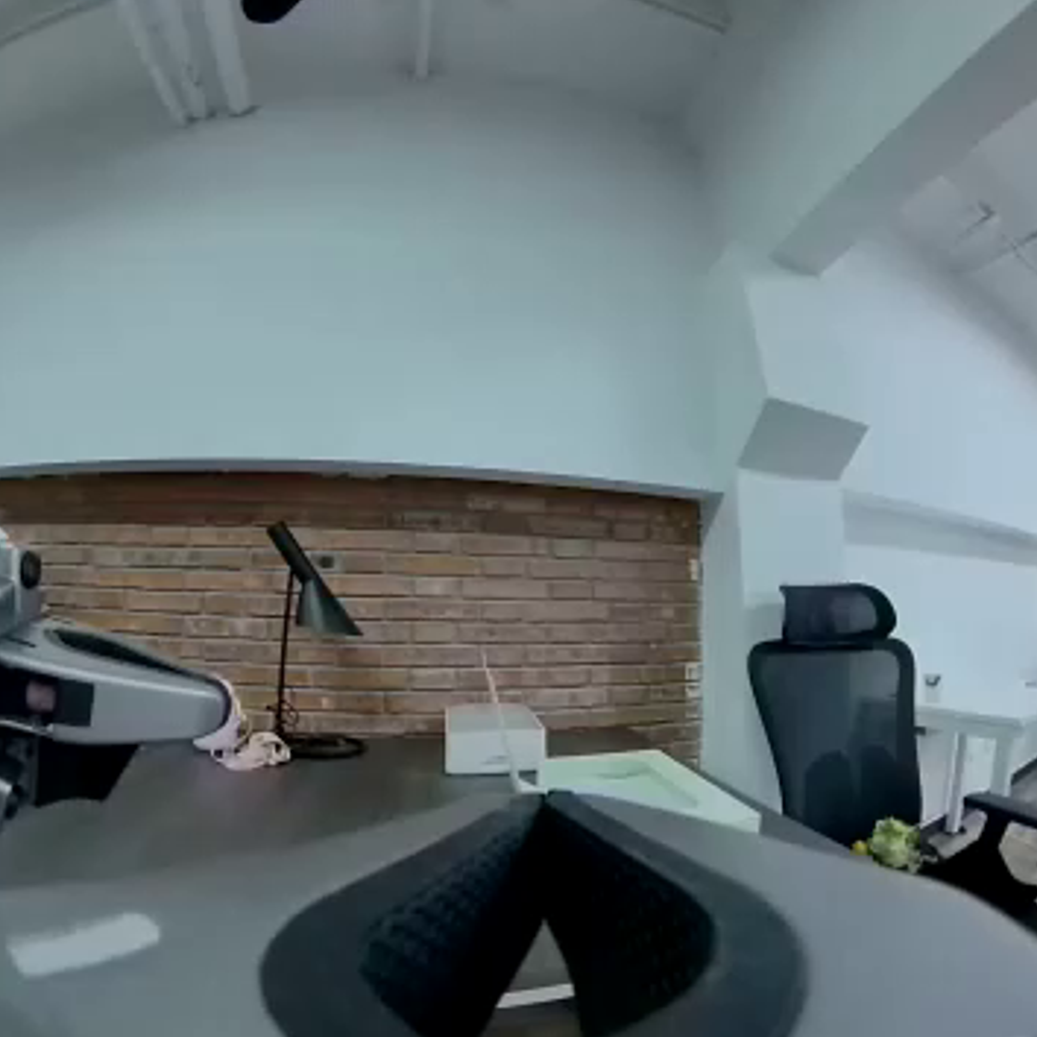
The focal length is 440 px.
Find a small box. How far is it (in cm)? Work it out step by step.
Position in the image: (481, 733)
Endpoints: (446, 739), (543, 739)
Span in pixels = 543 - 446 = 97 px
Actual span ≈ 19.9 cm
Distance from the camera = focal length × actual span / span in pixels = 440 × 19.9 / 97 = 90.3 cm
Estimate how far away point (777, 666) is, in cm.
100.6
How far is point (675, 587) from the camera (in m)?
1.312
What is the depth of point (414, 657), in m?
1.122
